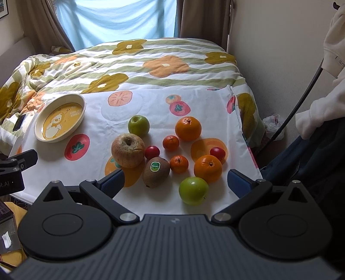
point-to-point distance the wrinkled apple at x=127, y=149–the kiwi at x=156, y=172 - 2.7 in.
the wrinkled apple at x=127, y=149 physical width - 2.7 in.
the kiwi at x=156, y=172 depth estimate - 11.7 in.
